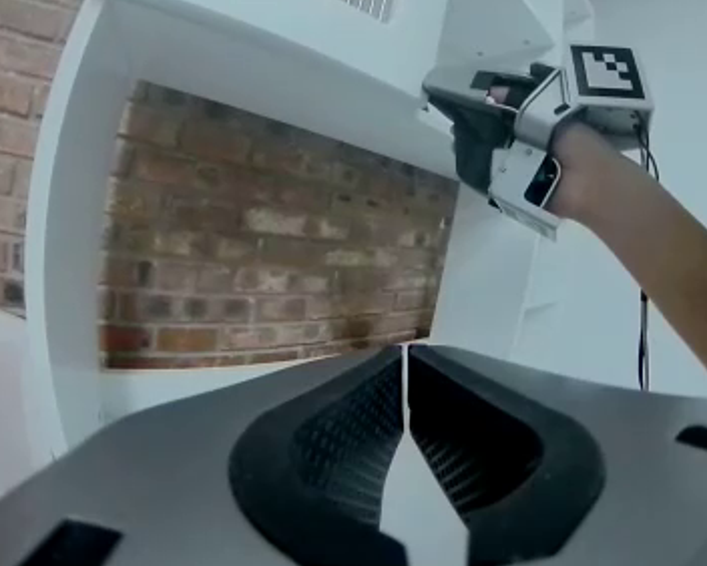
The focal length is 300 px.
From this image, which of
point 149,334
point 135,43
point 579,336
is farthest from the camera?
point 579,336

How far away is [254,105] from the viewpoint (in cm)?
39.2

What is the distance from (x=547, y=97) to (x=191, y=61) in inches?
13.39

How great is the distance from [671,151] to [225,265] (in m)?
1.37

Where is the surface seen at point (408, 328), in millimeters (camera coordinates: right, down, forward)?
(156, 134, 885)

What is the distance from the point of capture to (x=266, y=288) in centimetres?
60.4

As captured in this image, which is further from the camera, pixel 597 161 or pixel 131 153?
pixel 131 153

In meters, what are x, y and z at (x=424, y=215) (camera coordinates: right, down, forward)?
(0.190, -0.177, 0.782)

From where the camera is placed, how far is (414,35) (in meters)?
0.23

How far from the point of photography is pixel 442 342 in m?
0.77

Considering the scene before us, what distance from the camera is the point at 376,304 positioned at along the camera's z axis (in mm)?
784

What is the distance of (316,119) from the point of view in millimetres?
408

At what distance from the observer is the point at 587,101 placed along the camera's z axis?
140 mm

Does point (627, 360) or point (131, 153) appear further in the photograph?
point (627, 360)

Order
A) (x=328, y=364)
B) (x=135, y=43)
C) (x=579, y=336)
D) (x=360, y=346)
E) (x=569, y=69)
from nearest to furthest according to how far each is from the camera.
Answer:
(x=328, y=364), (x=569, y=69), (x=135, y=43), (x=360, y=346), (x=579, y=336)

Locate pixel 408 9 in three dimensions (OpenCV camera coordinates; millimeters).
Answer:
(48, -271, 218)

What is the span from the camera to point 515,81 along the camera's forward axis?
0.584 feet

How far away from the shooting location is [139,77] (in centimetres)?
32.3

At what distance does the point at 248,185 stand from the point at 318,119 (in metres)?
0.18

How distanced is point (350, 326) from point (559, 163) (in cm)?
63.0

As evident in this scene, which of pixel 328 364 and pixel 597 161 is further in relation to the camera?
pixel 597 161

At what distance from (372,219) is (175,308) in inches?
17.32

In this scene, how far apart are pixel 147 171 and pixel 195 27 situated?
319 millimetres
